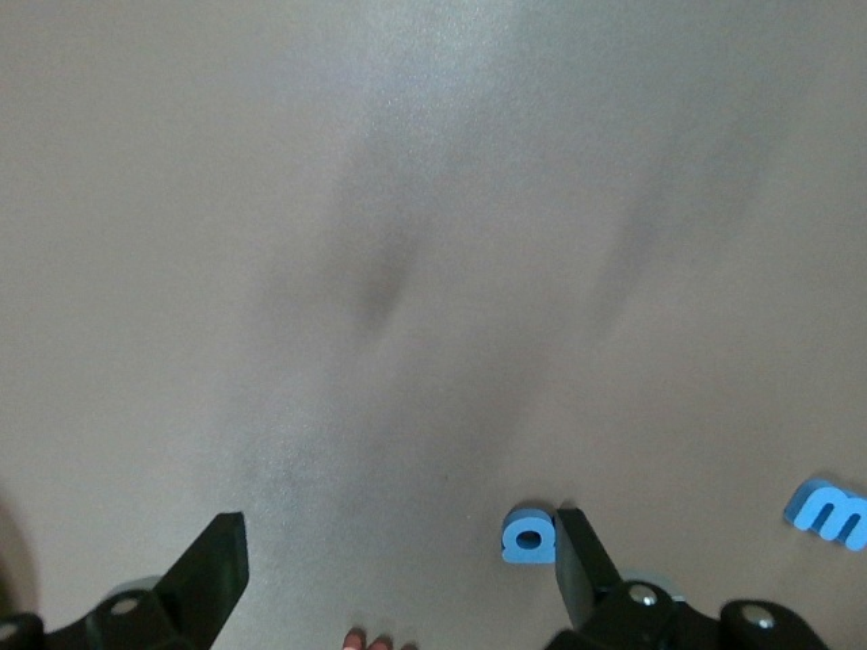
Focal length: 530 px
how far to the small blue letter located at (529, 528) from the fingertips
about 91 millimeters
